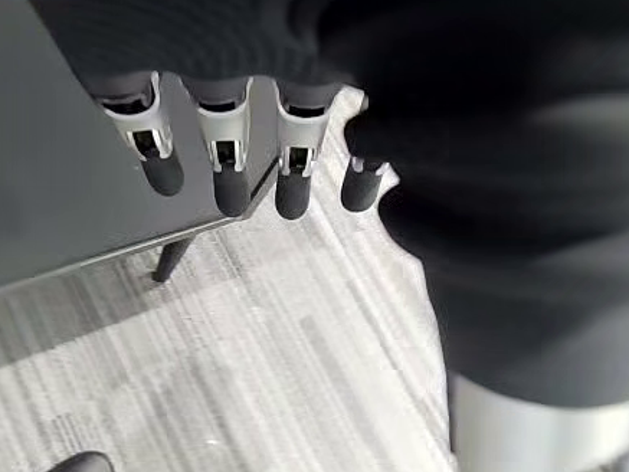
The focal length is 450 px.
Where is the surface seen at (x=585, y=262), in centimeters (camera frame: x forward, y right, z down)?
(6.4, 3.6, 0.4)

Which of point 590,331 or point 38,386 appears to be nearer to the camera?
point 590,331

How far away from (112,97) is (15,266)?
299 millimetres

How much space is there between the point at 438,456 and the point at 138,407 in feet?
1.63

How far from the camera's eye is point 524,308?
0.227ft

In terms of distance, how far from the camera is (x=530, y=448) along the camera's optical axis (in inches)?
3.19

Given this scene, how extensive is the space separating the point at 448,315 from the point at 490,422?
0.075ft

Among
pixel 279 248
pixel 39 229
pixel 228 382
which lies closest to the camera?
pixel 39 229

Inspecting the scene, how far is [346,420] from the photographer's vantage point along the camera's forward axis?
0.70m

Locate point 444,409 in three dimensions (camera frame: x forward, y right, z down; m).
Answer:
(0.796, 0.227, 0.307)

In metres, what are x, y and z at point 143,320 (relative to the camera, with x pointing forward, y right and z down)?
(0.631, -0.251, 0.122)

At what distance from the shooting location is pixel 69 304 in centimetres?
59.4

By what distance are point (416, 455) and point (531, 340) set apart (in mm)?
754

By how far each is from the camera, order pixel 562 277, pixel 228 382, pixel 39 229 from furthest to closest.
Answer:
pixel 228 382, pixel 39 229, pixel 562 277

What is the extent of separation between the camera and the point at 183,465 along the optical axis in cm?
56.3

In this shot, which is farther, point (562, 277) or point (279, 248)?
point (279, 248)

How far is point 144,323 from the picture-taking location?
629 mm

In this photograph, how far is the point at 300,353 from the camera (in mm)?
719

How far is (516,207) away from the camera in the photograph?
6.4 centimetres

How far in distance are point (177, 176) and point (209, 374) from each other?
21.40 inches

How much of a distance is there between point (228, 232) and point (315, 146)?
63.7 cm

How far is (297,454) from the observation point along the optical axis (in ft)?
2.10

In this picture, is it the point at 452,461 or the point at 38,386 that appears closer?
the point at 38,386
